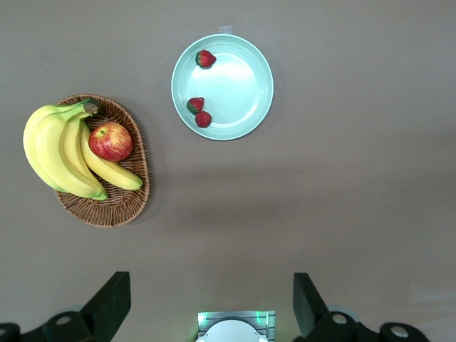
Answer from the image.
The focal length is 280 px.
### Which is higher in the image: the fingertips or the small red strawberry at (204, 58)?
The small red strawberry at (204, 58).

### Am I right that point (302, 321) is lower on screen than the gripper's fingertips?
Yes.

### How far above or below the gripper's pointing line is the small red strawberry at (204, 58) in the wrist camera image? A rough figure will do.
Up 245 millimeters.

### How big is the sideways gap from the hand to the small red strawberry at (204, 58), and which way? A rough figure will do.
Left 38 millimeters.

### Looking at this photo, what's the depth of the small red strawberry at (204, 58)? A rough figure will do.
Approx. 513 millimeters.

